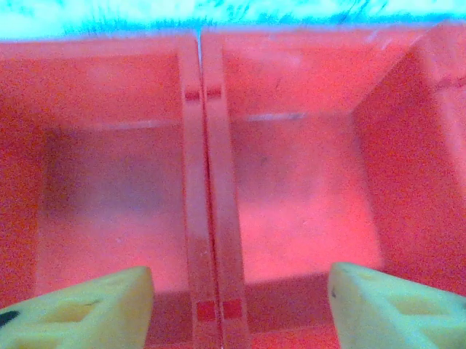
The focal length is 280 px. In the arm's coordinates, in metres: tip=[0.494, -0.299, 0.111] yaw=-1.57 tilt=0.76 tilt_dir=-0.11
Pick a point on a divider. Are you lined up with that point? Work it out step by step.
Divider: at (204, 217)
Where the gripper would land if lowered vertically: (237, 276)
Error right in the picture ≈ -0.012 m
Error up in the picture ≈ 0.023 m
Picture right, in the arm's axes = (cos(yaw), sin(yaw)) = (cos(-1.57), sin(-1.57)) = (0.001, -1.000)
Picture up, in the arm's axes = (-sin(yaw), cos(yaw)) = (1.000, 0.001)
Move = error right × picture right + error up × picture up = -0.012 × (0.001, -1.000) + 0.023 × (1.000, 0.001) = (0.023, 0.012) m
Goal = tip + move = (0.494, -0.299) + (0.023, 0.012) = (0.517, -0.287) m
Distance to move = √(0.023² + 0.012²) = 0.026 m
Lined up (within 0.02 m)? 0.026 ≥ 0.02, so no
